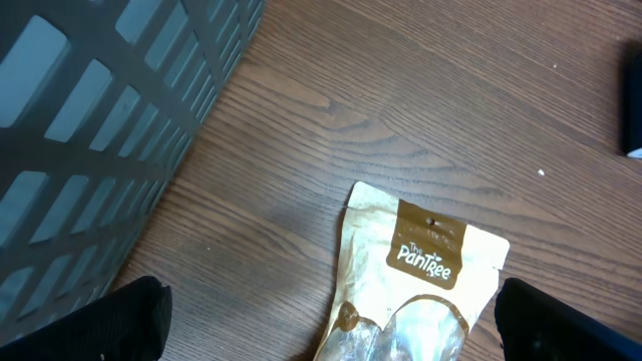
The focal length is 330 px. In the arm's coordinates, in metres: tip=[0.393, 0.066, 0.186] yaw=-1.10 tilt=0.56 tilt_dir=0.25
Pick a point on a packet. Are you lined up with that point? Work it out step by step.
Packet: at (422, 261)
Spot straight below the gripper: (291, 238)
Error right in the image ~ 0.111 m
Error up in the image ~ -0.017 m
Image right, in the arm's axes = (cos(yaw), sin(yaw)) = (cos(-1.10), sin(-1.10)) = (0.454, -0.891)
Image up, in the arm's axes = (-sin(yaw), cos(yaw)) = (0.891, 0.454)
Move = error right * image right + error up * image up = 0.111 * (0.454, -0.891) + (-0.017) * (0.891, 0.454) = (0.035, -0.107) m
New position = tip + move = (0.393, 0.066) + (0.035, -0.107) = (0.428, -0.041) m
Length of the move = sqrt(0.035**2 + (-0.107)**2) = 0.113 m
Lined up (within 0.02 m)? 0.113 >= 0.02, so no
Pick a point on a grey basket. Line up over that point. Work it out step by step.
Grey basket: at (116, 66)
Spot straight below the gripper: (291, 238)
Error right in the image ~ -0.069 m
Error up in the image ~ 0.074 m
Image right, in the arm's axes = (cos(yaw), sin(yaw)) = (cos(-1.10), sin(-1.10)) = (0.454, -0.891)
Image up, in the arm's axes = (-sin(yaw), cos(yaw)) = (0.891, 0.454)
Move = error right * image right + error up * image up = -0.069 * (0.454, -0.891) + 0.074 * (0.891, 0.454) = (0.035, 0.095) m
New position = tip + move = (0.393, 0.066) + (0.035, 0.095) = (0.428, 0.161) m
Length of the move = sqrt(0.035**2 + 0.095**2) = 0.101 m
Lined up before moving (within 0.02 m)? 0.101 >= 0.02, so no
